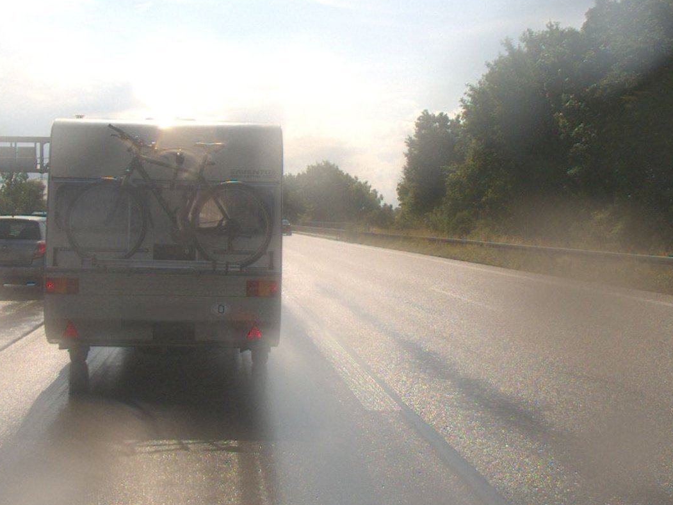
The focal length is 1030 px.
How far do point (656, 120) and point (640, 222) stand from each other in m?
3.27

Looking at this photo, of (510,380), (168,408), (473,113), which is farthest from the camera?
(473,113)

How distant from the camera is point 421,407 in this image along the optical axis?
8.72 meters

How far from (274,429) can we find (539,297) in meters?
13.5

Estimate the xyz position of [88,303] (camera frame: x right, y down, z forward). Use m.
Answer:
(-2.17, 0.43, 8.93)

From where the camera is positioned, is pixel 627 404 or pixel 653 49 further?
pixel 653 49

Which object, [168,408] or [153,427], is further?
[168,408]

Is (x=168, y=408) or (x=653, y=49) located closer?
(x=168, y=408)

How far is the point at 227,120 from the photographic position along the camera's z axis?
9.50 metres

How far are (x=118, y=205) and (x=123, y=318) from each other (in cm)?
98

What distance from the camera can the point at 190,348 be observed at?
31.4 feet

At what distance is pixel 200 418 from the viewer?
8.06 m

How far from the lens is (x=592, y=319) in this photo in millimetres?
17017

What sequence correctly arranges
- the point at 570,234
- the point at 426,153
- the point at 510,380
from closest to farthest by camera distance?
the point at 510,380 → the point at 570,234 → the point at 426,153

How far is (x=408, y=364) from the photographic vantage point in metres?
11.3

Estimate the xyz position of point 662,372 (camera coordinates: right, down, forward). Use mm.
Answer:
(3315, 1159, 10947)

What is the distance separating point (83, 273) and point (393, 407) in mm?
2888

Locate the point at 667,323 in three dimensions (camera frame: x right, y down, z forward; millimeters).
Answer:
(5092, 1040, 16522)

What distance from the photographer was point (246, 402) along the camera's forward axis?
358 inches

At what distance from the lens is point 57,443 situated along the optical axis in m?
8.93

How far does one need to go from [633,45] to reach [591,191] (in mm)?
12258

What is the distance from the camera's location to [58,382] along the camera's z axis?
897cm

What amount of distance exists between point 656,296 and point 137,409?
53.1ft
